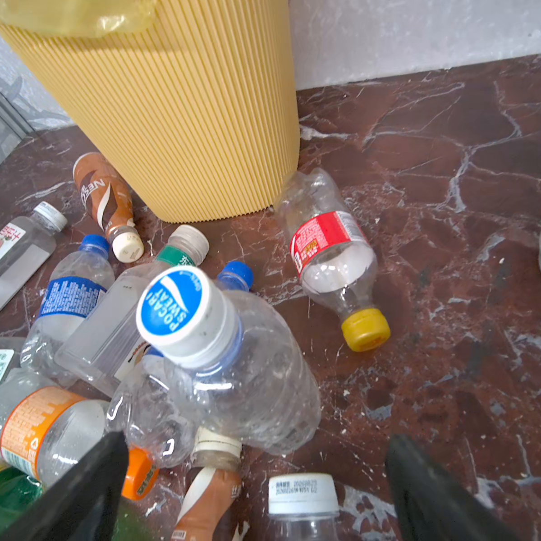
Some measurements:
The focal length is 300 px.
How wide is the blue-and-white cap seen at (187,316), for grasping purposes?
A) 25 mm B) 36 mm C) 74 mm D) 52 mm
=> B
